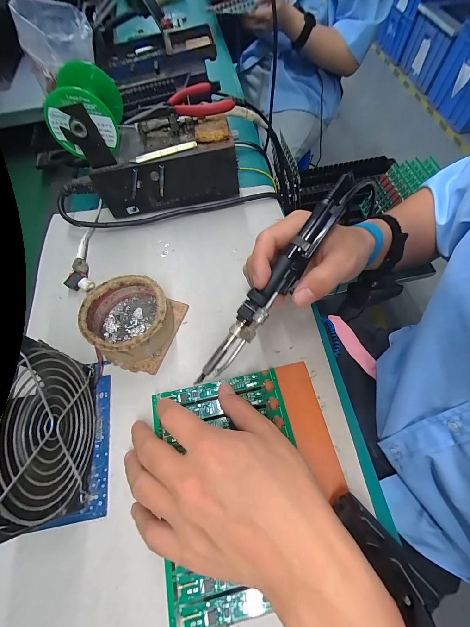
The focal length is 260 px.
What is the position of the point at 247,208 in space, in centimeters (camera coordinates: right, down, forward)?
(1.7, -14.7, 36.6)

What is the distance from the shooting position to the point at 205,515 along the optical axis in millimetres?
156

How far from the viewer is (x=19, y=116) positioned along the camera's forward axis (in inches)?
16.17

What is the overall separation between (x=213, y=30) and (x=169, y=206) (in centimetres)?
58.5

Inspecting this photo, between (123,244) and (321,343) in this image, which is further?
(123,244)

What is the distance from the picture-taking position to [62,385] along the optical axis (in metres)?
0.215

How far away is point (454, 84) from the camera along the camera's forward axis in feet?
5.053

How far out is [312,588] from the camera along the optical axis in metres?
0.131

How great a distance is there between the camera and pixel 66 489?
0.201 meters

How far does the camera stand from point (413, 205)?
0.356 m

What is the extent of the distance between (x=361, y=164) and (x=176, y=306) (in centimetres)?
77.1

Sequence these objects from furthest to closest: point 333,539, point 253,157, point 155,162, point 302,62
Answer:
point 302,62, point 253,157, point 155,162, point 333,539

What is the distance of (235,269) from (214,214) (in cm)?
9.8

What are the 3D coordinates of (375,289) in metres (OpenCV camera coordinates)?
(0.167, -0.029, 0.311)

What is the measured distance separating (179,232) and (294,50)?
0.743 meters

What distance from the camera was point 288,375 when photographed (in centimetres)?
27.1

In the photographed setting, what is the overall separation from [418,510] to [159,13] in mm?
747

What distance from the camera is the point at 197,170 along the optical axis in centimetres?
33.0

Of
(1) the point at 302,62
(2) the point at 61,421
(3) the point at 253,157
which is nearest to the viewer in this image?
(2) the point at 61,421

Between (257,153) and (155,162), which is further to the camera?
(257,153)

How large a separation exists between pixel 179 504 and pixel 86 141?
35.4 cm

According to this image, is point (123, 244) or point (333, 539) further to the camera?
point (123, 244)

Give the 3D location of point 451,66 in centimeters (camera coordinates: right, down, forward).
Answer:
(130.0, -147.8, 157.6)
